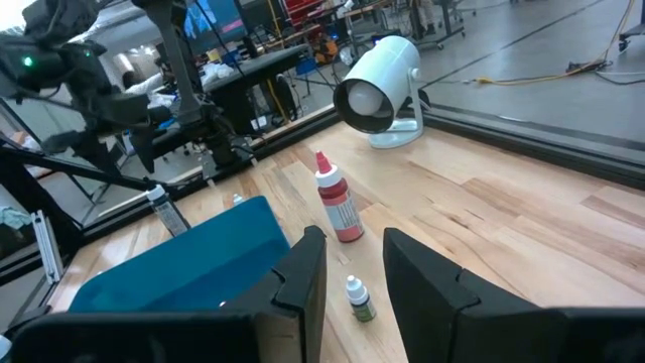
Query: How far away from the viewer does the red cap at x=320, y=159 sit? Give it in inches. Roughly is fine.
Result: 14 inches
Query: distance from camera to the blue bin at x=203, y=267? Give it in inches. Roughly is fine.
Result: 18 inches
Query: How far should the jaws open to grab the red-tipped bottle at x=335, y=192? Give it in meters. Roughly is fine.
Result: 0.03 meters
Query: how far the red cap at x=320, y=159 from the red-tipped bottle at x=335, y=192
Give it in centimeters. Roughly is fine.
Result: 4 centimeters
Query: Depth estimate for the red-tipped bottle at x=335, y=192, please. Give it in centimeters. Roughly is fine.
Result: 37 centimeters
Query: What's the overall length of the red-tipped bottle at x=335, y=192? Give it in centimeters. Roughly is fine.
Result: 12 centimeters
